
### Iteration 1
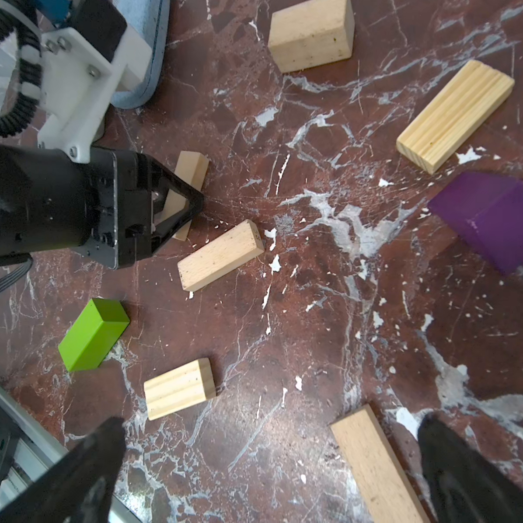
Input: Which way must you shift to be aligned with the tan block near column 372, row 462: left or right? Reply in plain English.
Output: The tan block near column 372, row 462 is positioned to the gripper's right.

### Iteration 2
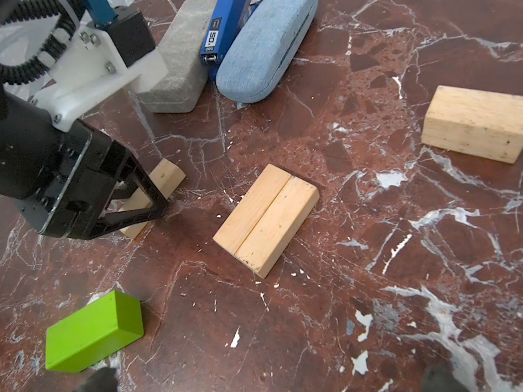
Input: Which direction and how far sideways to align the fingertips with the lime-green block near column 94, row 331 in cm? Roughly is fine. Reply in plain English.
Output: The lateral shift required before the jaws line up with the lime-green block near column 94, row 331 is 12 centimetres left.
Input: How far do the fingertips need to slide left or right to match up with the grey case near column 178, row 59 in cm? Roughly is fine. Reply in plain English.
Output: The left-right offset of the grey case near column 178, row 59 with respect to the end effector is 9 centimetres left.

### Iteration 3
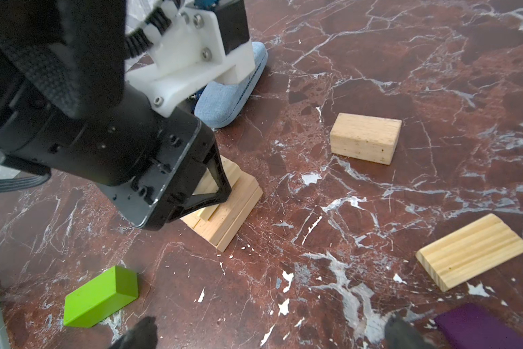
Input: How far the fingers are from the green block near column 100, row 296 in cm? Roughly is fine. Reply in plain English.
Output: The separation between the fingertips and the green block near column 100, row 296 measures 21 centimetres.
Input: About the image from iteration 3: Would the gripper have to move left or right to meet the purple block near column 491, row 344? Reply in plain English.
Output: To line up with the purple block near column 491, row 344, the gripper must shift right.
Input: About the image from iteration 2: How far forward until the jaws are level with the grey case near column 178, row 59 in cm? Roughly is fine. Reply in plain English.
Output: Projected onto the approach axis, the distance from the fingertips to the grey case near column 178, row 59 comes to 31 centimetres.
